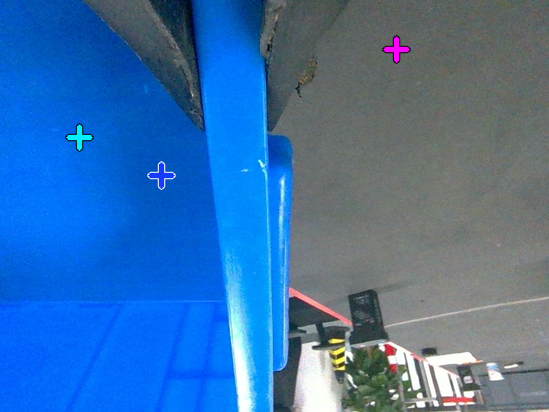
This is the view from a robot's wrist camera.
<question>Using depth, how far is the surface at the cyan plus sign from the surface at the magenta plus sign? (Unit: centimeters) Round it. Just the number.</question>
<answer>32</answer>
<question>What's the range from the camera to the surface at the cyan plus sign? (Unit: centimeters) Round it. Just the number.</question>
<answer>26</answer>
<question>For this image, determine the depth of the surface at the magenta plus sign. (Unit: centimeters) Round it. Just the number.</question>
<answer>37</answer>
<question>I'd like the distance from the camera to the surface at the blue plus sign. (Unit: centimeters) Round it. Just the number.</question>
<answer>27</answer>
